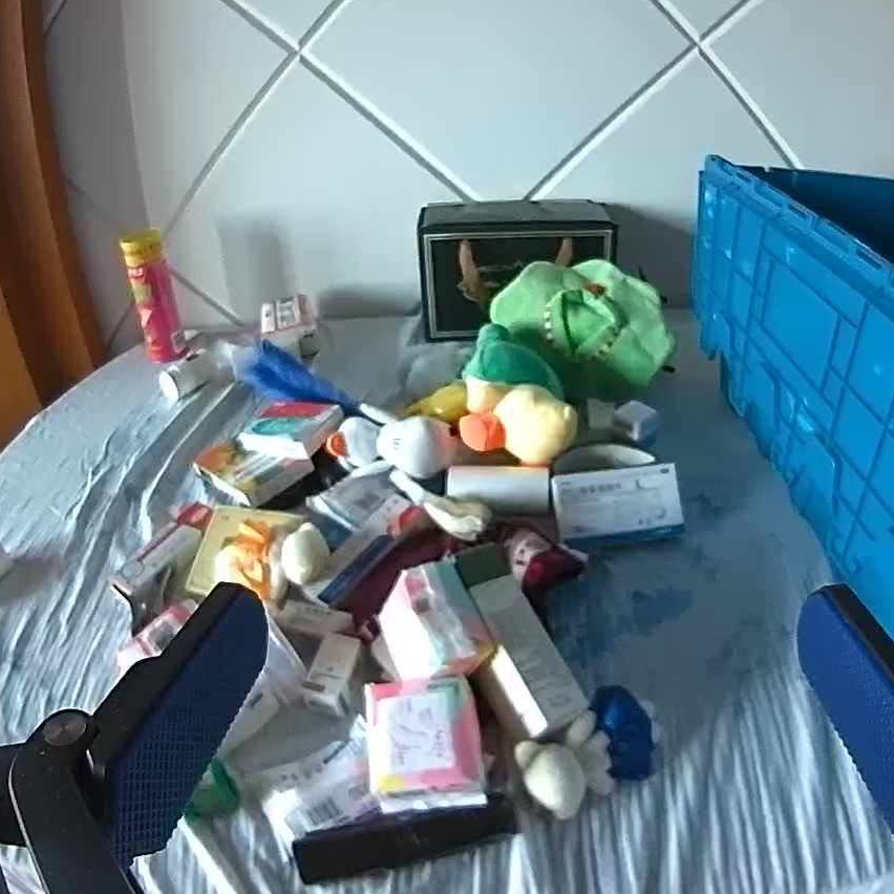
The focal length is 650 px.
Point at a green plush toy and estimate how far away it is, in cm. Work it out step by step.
Pixel: (590, 320)
Edges: (530, 264), (649, 381)
Span in the image = sqrt((649 - 530)^2 + (381 - 264)^2) = 167 px
Physical span ≈ 20.4 cm
Depth = focal length * physical span / span in the image = 650 * 20.4 / 167 = 79.4 cm
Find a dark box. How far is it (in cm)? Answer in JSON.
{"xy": [473, 249], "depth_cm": 85.2}
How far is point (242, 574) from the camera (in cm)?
50.5
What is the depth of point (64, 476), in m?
0.653
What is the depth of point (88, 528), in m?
0.582
